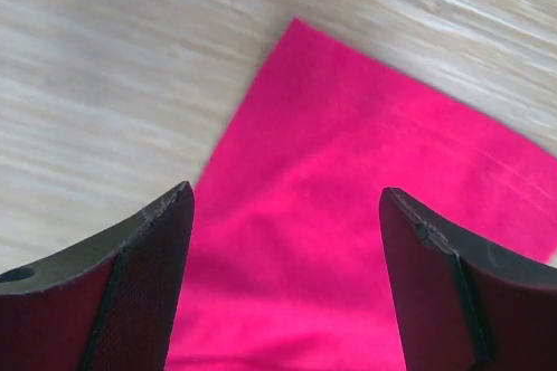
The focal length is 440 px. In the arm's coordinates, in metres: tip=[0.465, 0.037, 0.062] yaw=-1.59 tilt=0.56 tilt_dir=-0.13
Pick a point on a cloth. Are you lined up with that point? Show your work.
Cloth: at (284, 323)
Going straight down, the gripper lands at: (283, 149)
Offset right in the image ≈ 0.000 m
Offset up in the image ≈ -0.091 m
Image right, in the arm's axes = (cos(yaw), sin(yaw)) = (cos(-1.59), sin(-1.59)) = (-0.019, -1.000)
Image up, in the arm's axes = (-sin(yaw), cos(yaw)) = (1.000, -0.019)
Move = offset right * image right + offset up * image up = 0.000 * (-0.019, -1.000) + (-0.091) * (1.000, -0.019) = (-0.091, 0.002) m
Target = tip + move = (0.465, 0.037) + (-0.091, 0.002) = (0.374, 0.039) m
Distance to move = sqrt((-0.091)^2 + 0.002^2) = 0.091 m
Lined up (within 0.02 m)? 0.091 >= 0.02, so no
